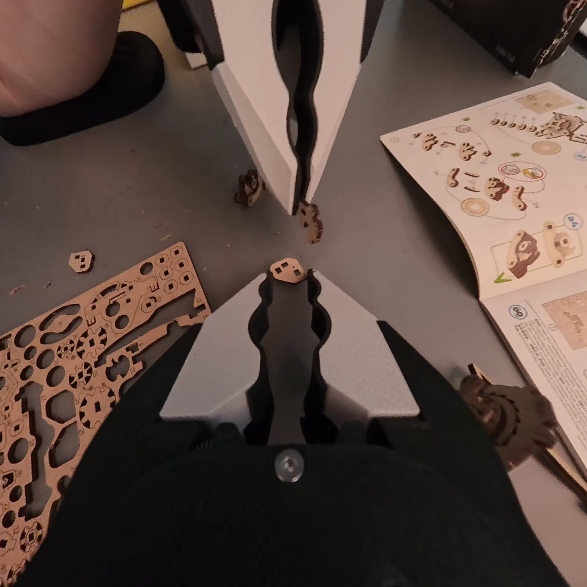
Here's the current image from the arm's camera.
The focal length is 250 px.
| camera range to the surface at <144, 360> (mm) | 160 |
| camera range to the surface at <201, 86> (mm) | 257 |
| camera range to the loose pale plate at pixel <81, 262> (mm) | 192 |
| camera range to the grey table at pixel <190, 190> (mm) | 208 |
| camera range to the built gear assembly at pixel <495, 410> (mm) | 92 |
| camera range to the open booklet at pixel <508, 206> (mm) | 147 |
